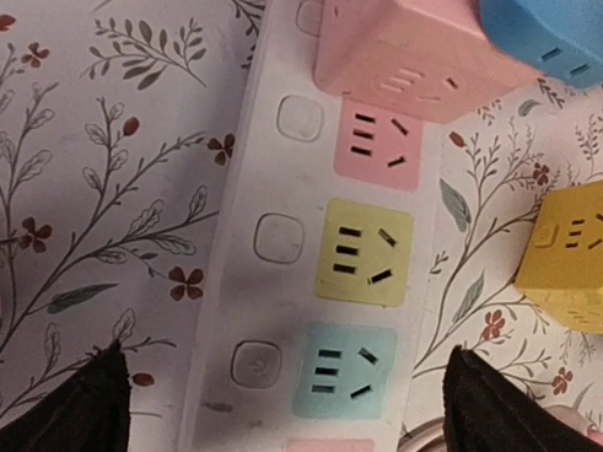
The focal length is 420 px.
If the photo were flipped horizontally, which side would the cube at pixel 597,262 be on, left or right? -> Left
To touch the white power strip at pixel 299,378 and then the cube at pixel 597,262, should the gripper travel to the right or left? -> Right
